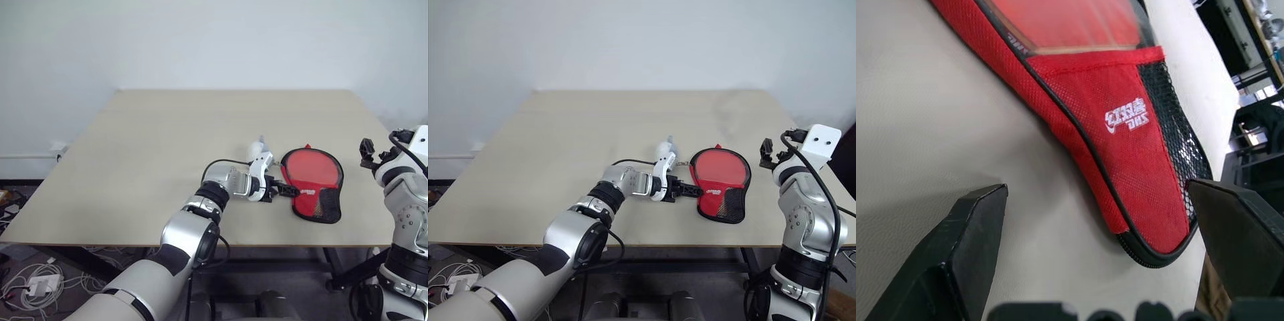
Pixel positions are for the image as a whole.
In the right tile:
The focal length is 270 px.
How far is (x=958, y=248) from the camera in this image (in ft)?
0.197

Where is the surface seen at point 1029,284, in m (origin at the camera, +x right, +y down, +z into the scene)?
(-0.015, 0.047, 0.101)

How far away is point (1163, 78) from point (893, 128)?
0.560 feet

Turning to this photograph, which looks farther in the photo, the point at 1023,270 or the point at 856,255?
the point at 1023,270

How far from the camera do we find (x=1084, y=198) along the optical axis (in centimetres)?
13.2

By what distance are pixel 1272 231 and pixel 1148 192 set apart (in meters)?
0.078

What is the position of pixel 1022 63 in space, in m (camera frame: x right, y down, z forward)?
(-0.019, -0.040, 0.109)

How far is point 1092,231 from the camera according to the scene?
0.130 meters

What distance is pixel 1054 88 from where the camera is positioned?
11.3cm

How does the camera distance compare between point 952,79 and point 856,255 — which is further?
point 952,79

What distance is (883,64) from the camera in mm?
89

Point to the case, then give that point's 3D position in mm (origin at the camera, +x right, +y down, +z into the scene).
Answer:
(1123, 152), at (27, -4, 133)

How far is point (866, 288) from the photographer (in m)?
0.072

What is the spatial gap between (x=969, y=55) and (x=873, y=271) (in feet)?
0.276

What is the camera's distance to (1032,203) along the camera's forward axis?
112 mm

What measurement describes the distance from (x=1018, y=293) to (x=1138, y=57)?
154 millimetres

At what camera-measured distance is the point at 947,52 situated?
0.104 metres

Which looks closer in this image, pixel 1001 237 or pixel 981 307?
pixel 981 307
